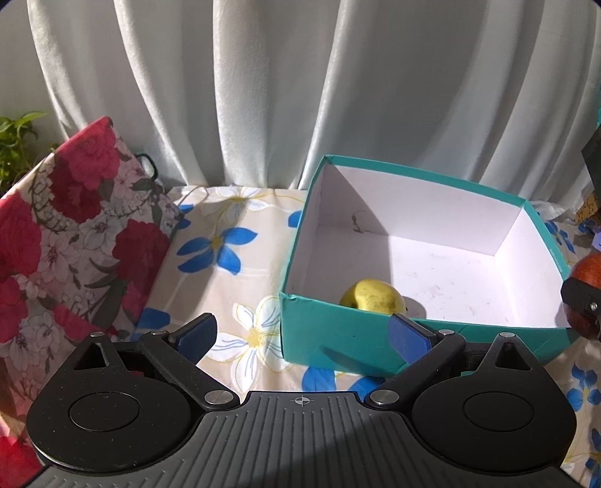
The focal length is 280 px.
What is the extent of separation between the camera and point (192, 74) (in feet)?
1.082

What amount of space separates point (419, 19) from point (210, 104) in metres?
0.326

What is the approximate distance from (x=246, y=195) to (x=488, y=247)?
1.265ft

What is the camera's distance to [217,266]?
0.332 metres

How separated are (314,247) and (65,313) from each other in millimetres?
303

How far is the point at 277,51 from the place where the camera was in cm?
29.1

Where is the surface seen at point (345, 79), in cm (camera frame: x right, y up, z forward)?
(5.8, 21.8, 31.2)

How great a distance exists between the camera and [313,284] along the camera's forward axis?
0.317 metres

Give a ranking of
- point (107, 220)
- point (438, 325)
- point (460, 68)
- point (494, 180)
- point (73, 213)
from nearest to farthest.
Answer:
point (438, 325) → point (73, 213) → point (107, 220) → point (460, 68) → point (494, 180)

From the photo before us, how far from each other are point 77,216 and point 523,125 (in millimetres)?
669

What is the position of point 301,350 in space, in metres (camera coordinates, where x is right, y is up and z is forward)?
(0.000, -0.086, 0.224)

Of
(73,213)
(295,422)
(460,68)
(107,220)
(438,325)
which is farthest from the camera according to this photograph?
(460,68)

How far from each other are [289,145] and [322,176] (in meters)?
0.104

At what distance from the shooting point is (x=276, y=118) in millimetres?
361

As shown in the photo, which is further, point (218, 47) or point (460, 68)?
point (460, 68)

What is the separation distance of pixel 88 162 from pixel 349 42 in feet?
1.097

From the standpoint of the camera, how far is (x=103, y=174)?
0.839 ft

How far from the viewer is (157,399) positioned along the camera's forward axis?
0.182 feet

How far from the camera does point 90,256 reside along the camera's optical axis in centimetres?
23.7

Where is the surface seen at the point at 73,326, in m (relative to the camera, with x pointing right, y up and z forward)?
(-0.225, -0.077, 0.203)

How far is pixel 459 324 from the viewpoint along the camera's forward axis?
0.158 m

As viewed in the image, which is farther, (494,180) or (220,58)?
(494,180)

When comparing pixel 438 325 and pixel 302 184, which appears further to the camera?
pixel 302 184
